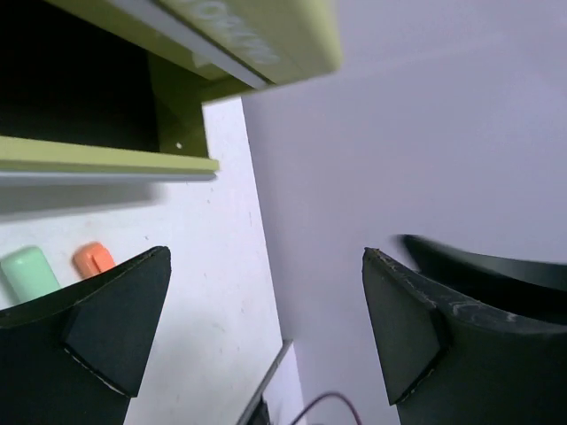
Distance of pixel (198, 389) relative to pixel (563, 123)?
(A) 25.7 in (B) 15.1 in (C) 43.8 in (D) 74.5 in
A
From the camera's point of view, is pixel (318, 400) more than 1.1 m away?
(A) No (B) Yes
A
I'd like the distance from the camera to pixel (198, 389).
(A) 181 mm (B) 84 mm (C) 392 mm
C
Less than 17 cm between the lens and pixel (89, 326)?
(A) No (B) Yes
B
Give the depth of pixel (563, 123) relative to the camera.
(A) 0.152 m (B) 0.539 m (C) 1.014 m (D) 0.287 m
B
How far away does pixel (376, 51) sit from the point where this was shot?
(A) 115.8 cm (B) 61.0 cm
B
